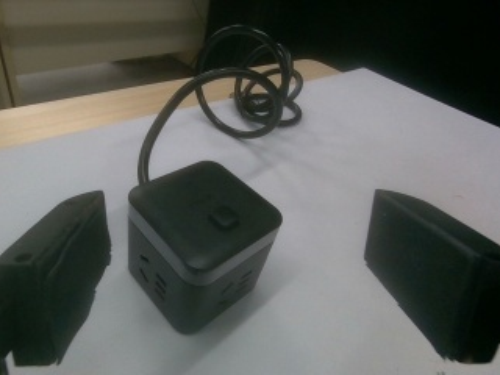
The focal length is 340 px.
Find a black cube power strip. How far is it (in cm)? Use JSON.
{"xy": [203, 222], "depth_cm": 15.5}
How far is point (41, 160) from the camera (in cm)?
26.0
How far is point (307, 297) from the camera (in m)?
0.200
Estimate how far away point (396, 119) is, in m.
0.416
